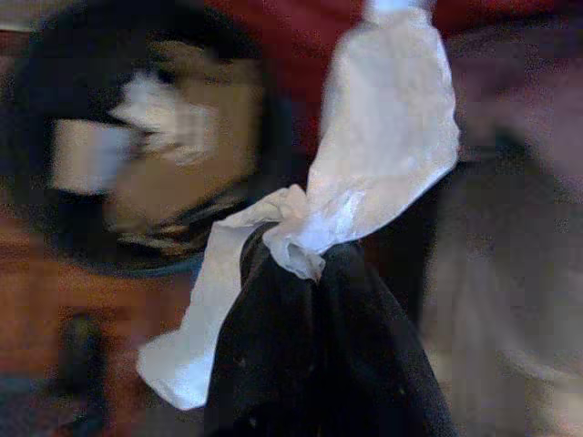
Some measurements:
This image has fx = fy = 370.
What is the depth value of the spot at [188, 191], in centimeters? 42.8 cm
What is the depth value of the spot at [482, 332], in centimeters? 35.0 cm
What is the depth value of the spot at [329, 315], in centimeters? 6.4 cm
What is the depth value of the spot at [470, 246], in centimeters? 38.1 cm
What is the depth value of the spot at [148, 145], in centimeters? 45.8 cm
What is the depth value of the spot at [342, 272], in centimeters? 6.8 cm
